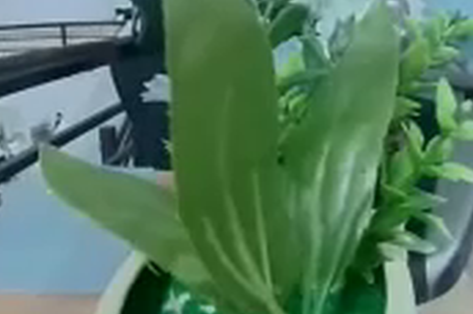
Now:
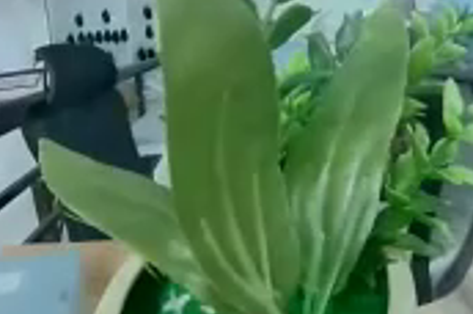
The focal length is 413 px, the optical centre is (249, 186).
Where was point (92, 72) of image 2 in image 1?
hidden
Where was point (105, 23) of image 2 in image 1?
out of view
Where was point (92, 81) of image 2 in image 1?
hidden
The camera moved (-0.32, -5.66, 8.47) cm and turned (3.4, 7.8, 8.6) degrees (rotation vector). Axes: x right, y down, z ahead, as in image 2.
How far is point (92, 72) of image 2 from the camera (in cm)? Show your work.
In image 1: hidden, so can't triangulate
Depth by eye ≈ 116.0 cm
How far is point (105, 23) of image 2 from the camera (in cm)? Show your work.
In image 1: out of view, so can't triangulate
Depth by eye ≈ 673.7 cm
